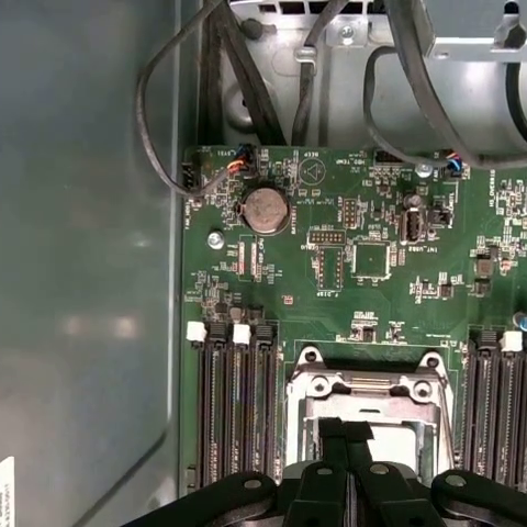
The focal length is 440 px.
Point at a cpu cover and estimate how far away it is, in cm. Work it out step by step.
Pixel: (368, 387)
Edges: (285, 411), (450, 419)
Span in pixels = √((450 − 285)² + (419 − 411)²) = 165 px
Physical span ≈ 7.5 cm
Depth = focal length × physical span ÷ span in pixels = 440 × 7.5 ÷ 165 = 20.0 cm
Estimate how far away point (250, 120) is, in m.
0.215
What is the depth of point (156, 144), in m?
0.179
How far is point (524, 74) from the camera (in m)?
0.202
